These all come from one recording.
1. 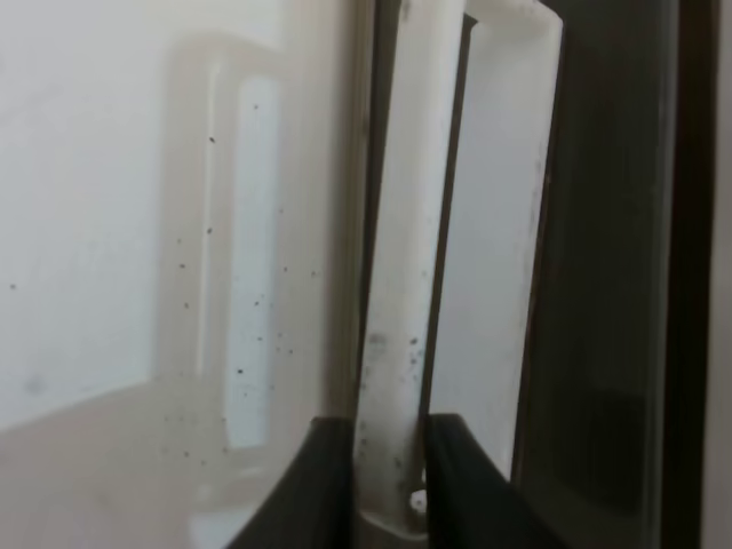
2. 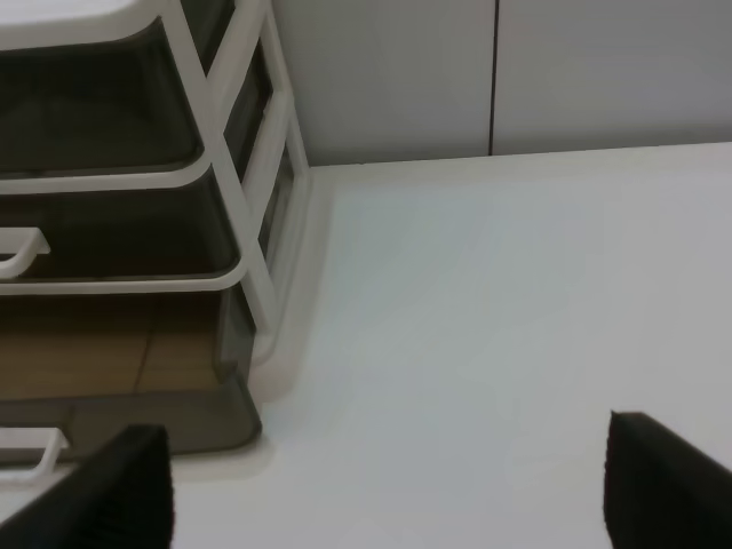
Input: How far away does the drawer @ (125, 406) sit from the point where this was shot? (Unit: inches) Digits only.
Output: 17.0
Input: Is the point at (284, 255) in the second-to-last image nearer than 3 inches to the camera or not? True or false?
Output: false
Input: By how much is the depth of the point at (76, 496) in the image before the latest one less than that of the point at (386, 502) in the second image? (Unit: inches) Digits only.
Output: 12.3
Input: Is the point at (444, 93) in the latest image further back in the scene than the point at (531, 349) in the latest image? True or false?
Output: true
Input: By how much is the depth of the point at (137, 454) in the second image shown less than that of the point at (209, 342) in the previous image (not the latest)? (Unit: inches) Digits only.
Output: 1.7
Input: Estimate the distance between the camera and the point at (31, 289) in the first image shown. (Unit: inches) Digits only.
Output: 4.8
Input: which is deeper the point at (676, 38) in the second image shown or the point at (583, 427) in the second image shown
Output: point at (676, 38) in the second image shown
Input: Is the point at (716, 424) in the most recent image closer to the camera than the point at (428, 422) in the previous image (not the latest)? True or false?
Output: false
